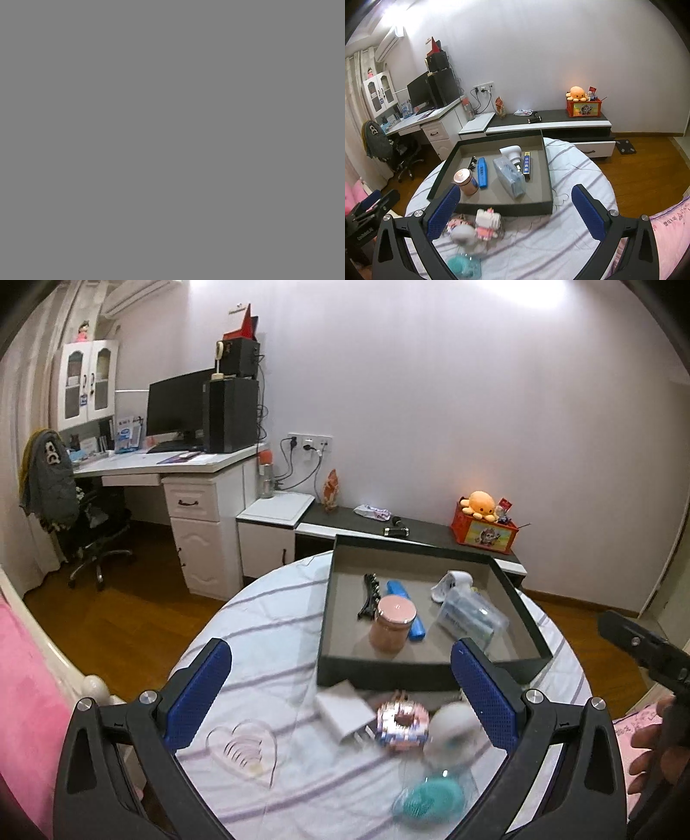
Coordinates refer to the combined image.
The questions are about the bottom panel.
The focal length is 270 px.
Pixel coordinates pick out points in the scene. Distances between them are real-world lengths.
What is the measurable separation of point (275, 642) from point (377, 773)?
0.596ft

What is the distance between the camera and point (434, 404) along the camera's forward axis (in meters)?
1.104

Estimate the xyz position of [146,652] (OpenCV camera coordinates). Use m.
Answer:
(-0.885, 0.408, 0.940)

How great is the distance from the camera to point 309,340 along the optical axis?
1.002m

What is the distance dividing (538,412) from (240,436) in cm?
160.4

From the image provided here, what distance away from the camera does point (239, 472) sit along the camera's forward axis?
1138 millimetres

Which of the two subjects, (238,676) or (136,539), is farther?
(136,539)

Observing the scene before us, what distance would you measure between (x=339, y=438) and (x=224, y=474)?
62.4 cm

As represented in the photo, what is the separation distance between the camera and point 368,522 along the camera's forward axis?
1330 millimetres

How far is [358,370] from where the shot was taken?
42.24 inches

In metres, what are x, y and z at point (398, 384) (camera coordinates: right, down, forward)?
(0.300, -0.894, 1.082)

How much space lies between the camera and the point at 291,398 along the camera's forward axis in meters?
1.193

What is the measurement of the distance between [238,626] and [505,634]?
37.5 centimetres

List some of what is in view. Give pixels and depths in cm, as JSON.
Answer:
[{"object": "white charger plug", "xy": [345, 713], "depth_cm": 21.1}]

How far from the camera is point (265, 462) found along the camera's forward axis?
1278 millimetres

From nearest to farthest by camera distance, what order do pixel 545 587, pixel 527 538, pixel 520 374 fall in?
1. pixel 520 374
2. pixel 527 538
3. pixel 545 587

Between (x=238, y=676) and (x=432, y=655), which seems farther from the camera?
(x=432, y=655)

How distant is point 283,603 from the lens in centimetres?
35.0
